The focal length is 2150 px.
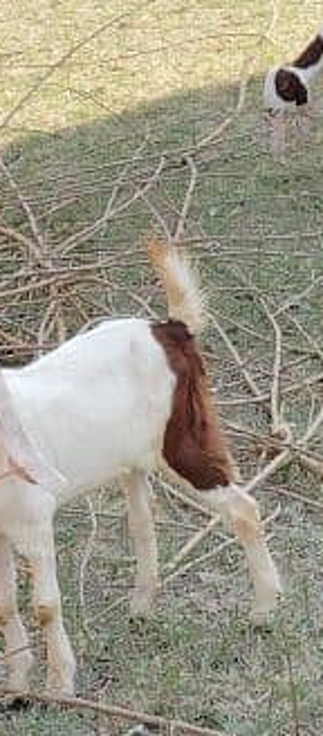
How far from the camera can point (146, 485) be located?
3.90 meters

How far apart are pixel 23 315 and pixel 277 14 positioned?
2.91 metres

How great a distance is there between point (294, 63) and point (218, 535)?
2220 millimetres

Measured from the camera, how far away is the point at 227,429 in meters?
4.58

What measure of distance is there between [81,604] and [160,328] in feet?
1.94

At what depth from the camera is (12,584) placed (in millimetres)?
3730

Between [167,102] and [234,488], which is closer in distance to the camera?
[234,488]

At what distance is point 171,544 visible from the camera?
4.33 meters

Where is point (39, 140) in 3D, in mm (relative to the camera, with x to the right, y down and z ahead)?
(-382, -711, 6675)

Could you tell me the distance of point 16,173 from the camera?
20.8 feet

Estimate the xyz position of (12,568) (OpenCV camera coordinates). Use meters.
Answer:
(-0.26, 0.35, 3.73)

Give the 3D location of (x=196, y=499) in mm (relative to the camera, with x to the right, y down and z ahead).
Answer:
(64, 240, 3953)

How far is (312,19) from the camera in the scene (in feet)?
25.2

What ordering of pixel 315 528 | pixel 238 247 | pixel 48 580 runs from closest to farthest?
1. pixel 48 580
2. pixel 315 528
3. pixel 238 247

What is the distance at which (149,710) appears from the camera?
12.2ft

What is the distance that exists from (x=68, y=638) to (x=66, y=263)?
1.64 m

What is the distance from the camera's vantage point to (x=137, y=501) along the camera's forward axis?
390cm

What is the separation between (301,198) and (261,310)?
2.80 ft

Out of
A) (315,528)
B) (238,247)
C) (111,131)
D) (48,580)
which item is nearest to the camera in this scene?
(48,580)

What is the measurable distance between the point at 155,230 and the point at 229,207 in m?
0.36

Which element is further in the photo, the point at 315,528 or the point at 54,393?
the point at 315,528

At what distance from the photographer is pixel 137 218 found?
5.93m

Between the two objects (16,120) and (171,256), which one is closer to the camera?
(171,256)
